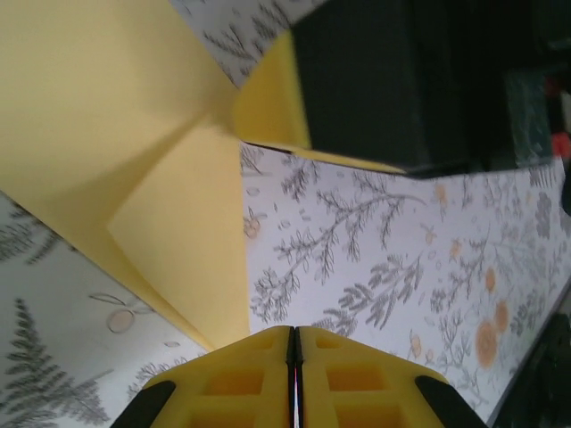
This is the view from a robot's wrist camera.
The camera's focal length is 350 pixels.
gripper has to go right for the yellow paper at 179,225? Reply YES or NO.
NO
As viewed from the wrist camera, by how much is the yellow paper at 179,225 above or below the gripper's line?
0.7 centimeters up
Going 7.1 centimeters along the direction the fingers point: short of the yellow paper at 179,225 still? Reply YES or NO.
NO
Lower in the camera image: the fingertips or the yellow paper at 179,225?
the fingertips
